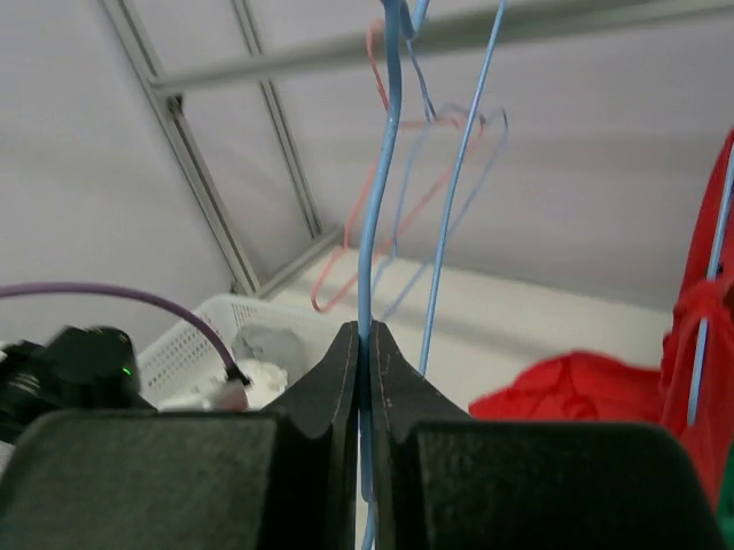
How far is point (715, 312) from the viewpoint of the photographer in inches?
9.96

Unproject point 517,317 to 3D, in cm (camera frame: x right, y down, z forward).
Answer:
(26.7, 6.6, 79.8)

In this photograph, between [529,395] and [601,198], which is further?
[601,198]

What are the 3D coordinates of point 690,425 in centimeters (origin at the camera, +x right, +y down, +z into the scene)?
(20.7, 9.3, 28.3)

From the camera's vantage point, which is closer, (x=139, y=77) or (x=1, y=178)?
(x=1, y=178)

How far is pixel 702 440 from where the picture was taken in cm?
29.1

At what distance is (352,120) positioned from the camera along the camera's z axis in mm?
941

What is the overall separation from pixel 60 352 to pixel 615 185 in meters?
0.75

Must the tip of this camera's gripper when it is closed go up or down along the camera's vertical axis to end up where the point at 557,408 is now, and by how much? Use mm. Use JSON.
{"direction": "down", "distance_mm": 153}

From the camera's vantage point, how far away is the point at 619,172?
68.2 cm

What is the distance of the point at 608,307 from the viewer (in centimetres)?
76.5

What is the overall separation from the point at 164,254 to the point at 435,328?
1.806 ft

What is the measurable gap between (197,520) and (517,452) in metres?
0.02

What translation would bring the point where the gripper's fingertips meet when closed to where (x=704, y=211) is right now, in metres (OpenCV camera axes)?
(0.348, -0.089, 0.307)

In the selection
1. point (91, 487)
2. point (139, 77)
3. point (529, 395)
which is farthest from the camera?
point (139, 77)

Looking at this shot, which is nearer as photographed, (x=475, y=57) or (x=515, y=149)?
(x=475, y=57)

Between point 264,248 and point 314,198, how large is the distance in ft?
0.62

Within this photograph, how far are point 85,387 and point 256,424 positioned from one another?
34.9 cm

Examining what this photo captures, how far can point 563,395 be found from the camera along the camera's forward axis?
2.003 feet

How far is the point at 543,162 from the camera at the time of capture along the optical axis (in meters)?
0.74

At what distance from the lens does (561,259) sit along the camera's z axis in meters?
0.83

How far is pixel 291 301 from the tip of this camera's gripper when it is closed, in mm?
874

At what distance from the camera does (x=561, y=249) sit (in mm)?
817

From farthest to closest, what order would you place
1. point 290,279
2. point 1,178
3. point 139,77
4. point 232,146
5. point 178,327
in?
1. point 290,279
2. point 232,146
3. point 178,327
4. point 139,77
5. point 1,178

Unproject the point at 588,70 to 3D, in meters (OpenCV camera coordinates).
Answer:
(0.312, -0.297, 0.626)

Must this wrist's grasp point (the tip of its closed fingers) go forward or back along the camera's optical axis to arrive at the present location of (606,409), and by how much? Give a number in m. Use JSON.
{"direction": "forward", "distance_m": 0.422}

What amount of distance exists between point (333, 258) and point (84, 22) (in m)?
0.66
